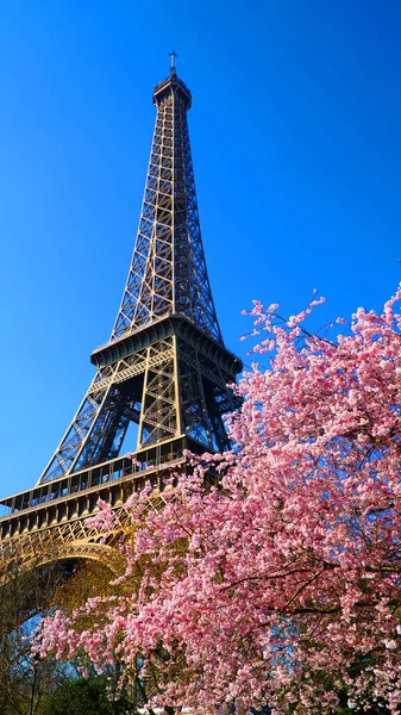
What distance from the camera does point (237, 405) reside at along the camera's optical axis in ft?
139

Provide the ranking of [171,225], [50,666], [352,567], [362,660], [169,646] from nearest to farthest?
[352,567] < [169,646] < [362,660] < [50,666] < [171,225]

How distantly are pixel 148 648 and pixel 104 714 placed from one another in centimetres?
691

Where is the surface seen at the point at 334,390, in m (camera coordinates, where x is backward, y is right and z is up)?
(-9.18, 2.02, -0.49)

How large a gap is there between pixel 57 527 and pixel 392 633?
94.7 feet

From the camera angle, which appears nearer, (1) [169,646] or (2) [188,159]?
(1) [169,646]

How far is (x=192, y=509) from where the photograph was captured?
10.5 metres

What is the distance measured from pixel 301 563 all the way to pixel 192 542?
1.85 m

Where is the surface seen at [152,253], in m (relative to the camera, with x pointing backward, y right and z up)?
(-52.06, -4.05, 8.87)

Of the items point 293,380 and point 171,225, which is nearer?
point 293,380

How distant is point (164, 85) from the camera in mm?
66500

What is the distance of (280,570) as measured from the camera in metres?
8.40

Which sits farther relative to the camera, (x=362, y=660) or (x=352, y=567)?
(x=362, y=660)

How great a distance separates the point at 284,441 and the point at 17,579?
571 inches

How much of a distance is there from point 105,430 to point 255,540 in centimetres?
3300

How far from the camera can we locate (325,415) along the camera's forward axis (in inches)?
363

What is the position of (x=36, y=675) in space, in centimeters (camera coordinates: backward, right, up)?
(-1530, -411, -794)

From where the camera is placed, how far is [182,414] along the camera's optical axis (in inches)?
1374

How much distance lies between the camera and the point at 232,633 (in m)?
8.65

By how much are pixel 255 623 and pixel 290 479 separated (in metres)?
2.09

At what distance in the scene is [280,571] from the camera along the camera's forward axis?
342 inches

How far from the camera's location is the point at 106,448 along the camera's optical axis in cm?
4044

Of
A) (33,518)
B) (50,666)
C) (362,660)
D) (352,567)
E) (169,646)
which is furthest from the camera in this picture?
(33,518)
